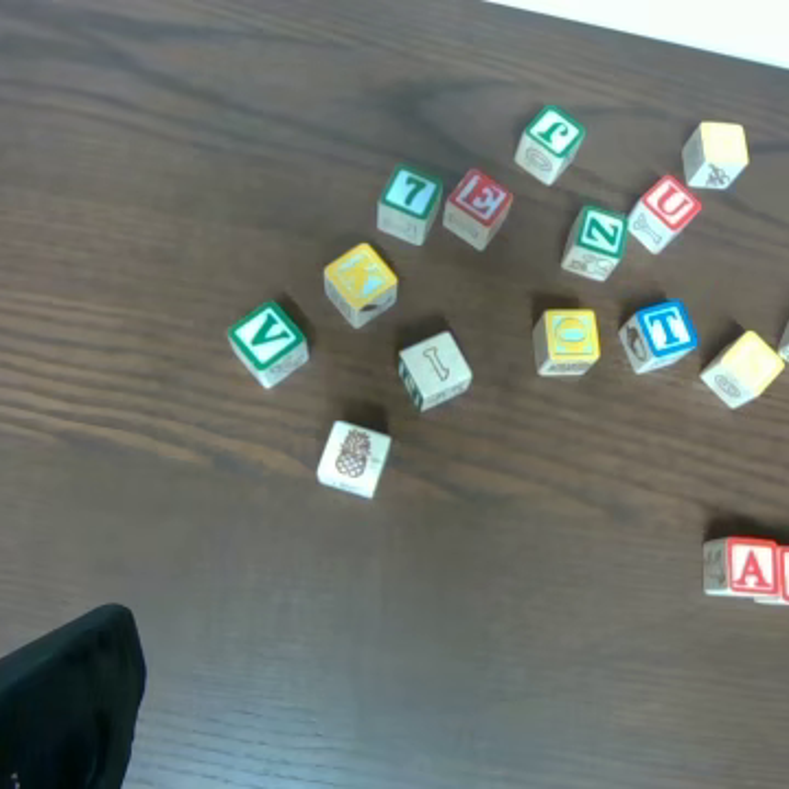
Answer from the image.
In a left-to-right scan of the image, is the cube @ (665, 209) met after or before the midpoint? after
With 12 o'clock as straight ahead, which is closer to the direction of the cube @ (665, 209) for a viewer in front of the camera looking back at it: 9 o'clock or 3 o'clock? 9 o'clock
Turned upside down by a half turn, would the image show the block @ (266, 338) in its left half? no
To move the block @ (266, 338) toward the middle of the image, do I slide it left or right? right
